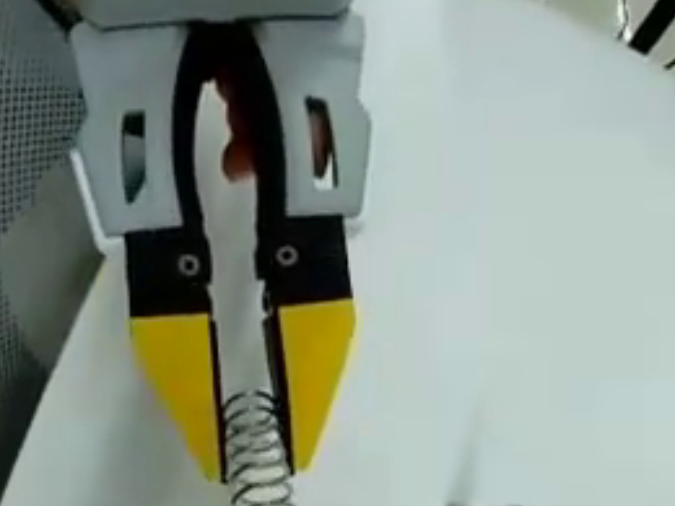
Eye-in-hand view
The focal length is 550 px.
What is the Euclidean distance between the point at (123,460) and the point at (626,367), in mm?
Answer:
approx 277 millimetres
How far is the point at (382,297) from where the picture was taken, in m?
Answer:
0.275 metres.
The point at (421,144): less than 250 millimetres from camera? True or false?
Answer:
false
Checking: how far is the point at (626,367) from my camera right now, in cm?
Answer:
Looks like 29.0 centimetres.
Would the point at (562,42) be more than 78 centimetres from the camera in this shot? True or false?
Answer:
false
